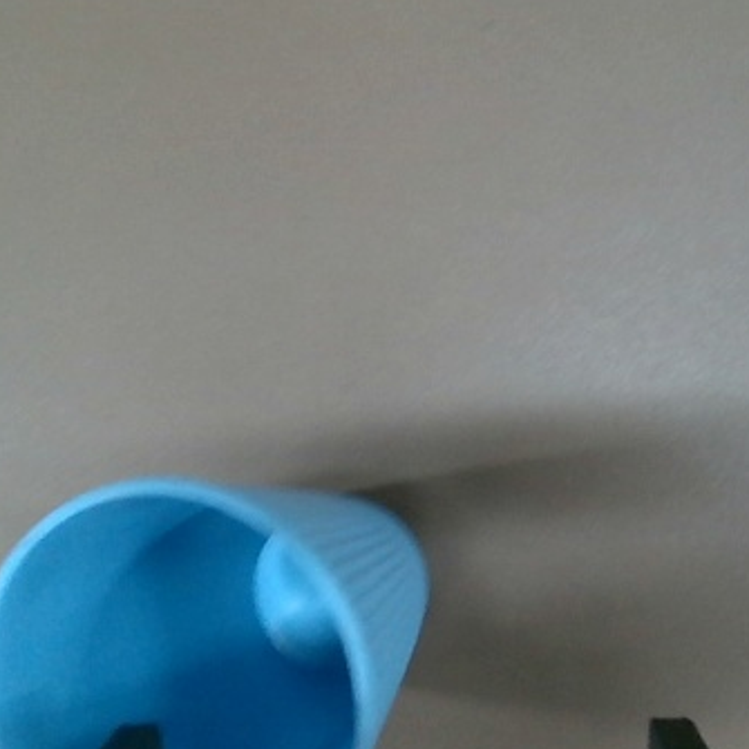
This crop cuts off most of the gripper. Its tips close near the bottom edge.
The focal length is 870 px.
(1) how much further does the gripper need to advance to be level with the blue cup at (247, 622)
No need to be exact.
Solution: Moving straight along its axis, the tool tip reaches the level of the blue cup at (247, 622) after 4 in.
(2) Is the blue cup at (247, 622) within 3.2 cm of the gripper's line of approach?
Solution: No.
